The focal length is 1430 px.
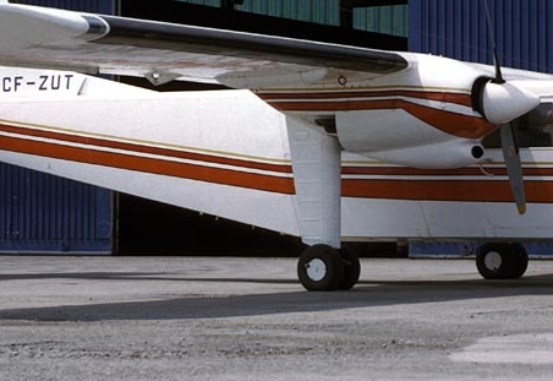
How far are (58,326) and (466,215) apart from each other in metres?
7.04

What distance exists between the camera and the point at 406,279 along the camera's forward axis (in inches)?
736

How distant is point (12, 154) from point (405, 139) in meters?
6.29

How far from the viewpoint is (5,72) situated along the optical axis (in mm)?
19969

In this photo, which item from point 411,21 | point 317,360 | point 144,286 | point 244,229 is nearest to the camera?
point 317,360

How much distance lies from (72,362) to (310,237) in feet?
26.0

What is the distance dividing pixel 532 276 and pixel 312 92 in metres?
5.04

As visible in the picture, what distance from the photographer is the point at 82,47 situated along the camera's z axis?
13.4m

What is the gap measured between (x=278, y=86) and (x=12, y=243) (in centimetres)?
1449

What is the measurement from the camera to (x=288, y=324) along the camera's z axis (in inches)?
447

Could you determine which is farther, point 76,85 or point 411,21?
point 411,21

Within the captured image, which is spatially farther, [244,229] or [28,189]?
[244,229]

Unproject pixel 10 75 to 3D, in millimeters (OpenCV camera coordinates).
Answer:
(-3725, -1610, 20001)

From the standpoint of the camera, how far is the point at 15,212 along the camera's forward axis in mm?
29534

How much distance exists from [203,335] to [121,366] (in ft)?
7.02

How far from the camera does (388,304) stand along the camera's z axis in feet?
44.8

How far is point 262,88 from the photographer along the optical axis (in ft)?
53.5

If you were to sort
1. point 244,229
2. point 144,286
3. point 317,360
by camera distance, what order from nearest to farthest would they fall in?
1. point 317,360
2. point 144,286
3. point 244,229

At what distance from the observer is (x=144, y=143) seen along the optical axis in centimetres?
1856

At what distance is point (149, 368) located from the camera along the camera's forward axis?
26.5 ft

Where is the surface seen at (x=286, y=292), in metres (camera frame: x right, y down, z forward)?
(0.12, 1.16, 16.40)

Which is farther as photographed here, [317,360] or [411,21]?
[411,21]

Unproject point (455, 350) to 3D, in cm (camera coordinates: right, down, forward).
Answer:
(113, 101, 906)
